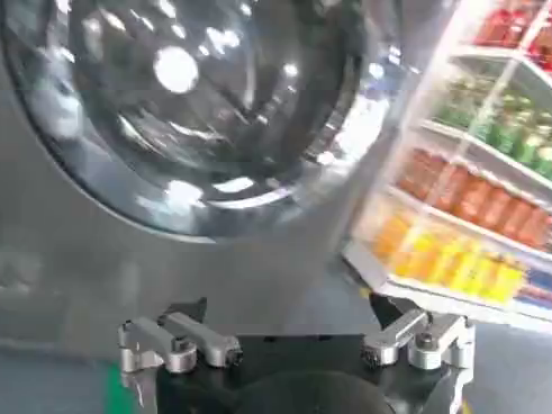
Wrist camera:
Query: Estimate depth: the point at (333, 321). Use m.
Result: 1.222 meters
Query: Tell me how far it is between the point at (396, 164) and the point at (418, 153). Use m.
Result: 0.114 meters
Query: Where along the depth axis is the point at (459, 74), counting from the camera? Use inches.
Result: 56.6 inches
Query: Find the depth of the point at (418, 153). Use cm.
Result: 161.3 centimeters
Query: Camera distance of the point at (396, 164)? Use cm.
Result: 169.1 centimeters
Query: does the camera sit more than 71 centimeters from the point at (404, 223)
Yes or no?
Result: Yes
